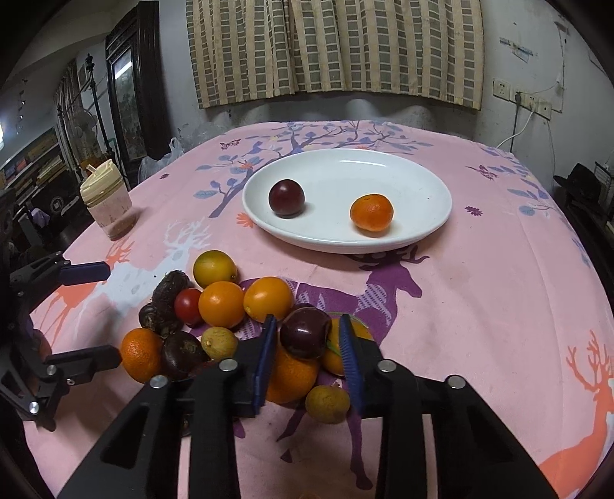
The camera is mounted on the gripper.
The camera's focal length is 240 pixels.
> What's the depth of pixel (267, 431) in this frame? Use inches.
4.7 inches.
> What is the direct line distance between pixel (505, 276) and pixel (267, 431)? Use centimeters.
24.8 centimeters.
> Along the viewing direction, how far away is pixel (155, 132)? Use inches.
46.0 inches.
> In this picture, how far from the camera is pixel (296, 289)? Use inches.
7.7 inches.
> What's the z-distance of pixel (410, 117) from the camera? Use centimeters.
84.4 centimeters.
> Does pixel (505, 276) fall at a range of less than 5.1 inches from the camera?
No.
